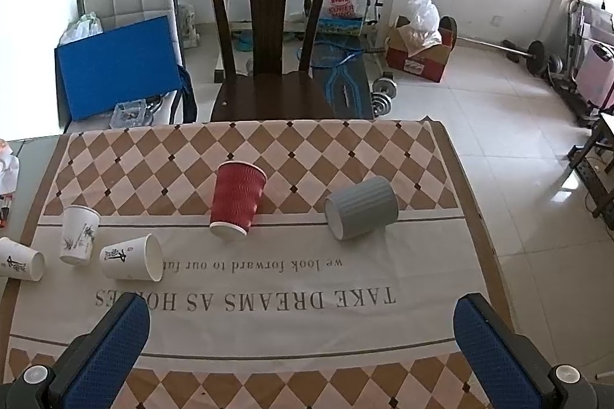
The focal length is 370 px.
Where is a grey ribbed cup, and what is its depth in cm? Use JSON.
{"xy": [364, 207], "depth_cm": 56.1}
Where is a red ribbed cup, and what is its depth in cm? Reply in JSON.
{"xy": [240, 183], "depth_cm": 57.9}
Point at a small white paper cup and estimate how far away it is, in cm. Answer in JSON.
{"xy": [13, 260], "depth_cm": 47.2}
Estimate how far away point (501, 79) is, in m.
2.27
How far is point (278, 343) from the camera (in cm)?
49.9
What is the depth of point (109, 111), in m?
1.18
